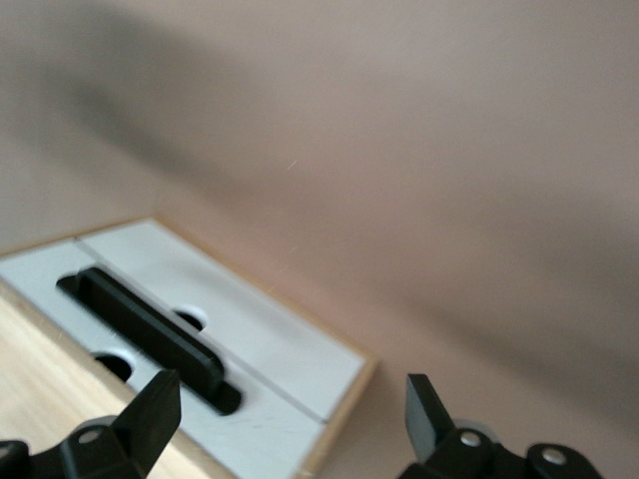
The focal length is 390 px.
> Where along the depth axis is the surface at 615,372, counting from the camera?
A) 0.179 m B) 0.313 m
B
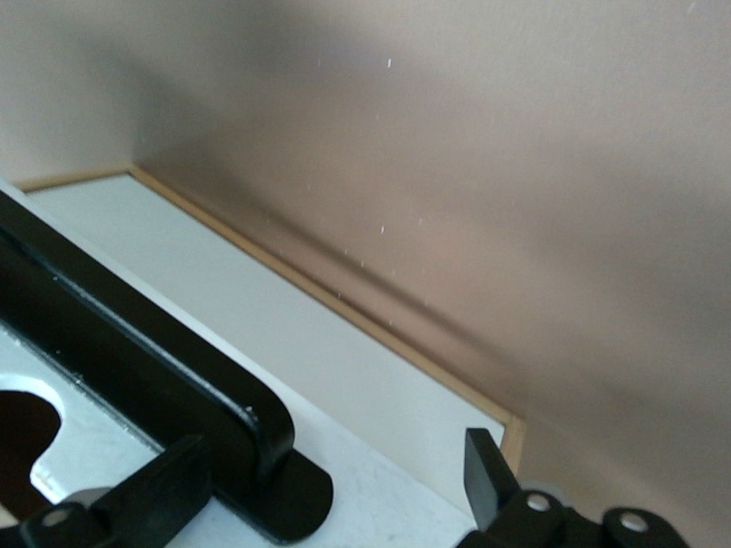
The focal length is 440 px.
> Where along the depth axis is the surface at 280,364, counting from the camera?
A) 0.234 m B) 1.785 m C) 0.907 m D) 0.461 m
A
